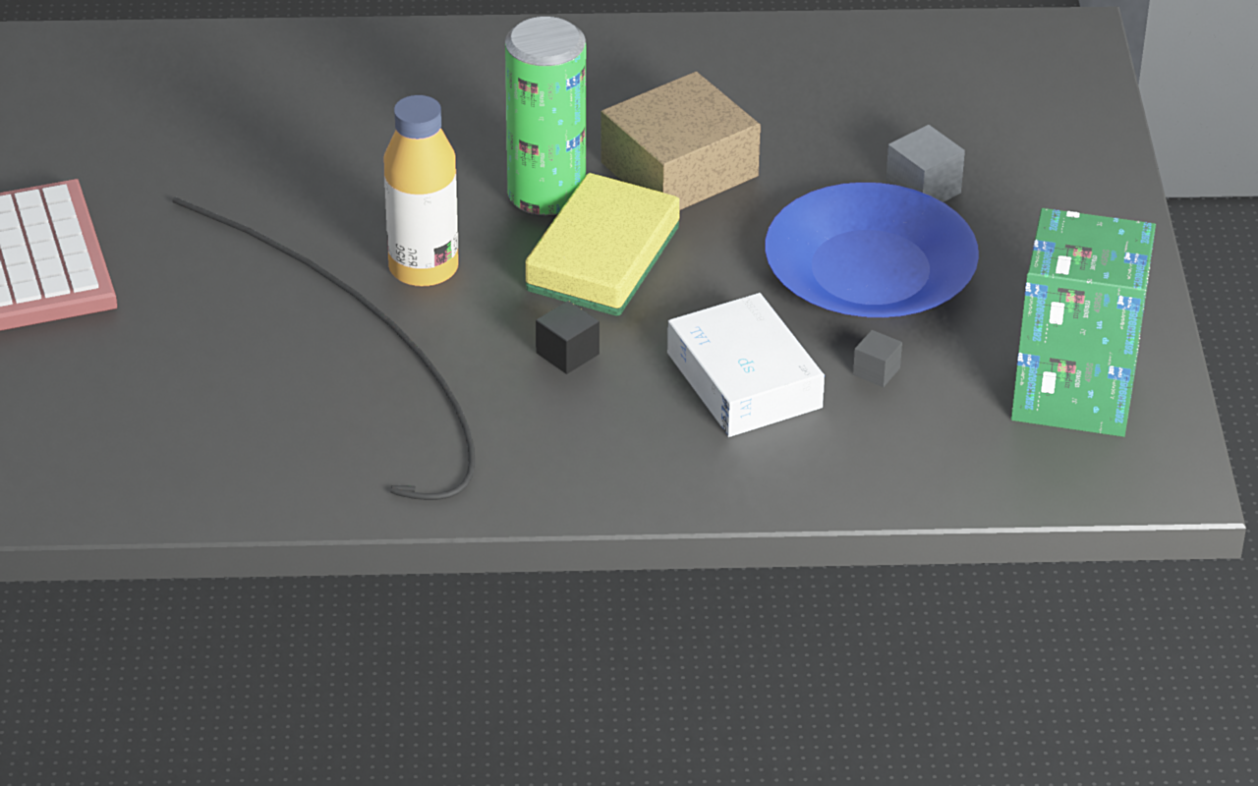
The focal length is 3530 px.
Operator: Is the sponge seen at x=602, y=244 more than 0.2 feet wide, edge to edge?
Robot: Yep.
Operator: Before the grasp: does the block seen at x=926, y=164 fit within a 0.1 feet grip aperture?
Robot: Nope.
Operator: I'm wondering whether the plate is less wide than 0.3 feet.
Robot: Nope.
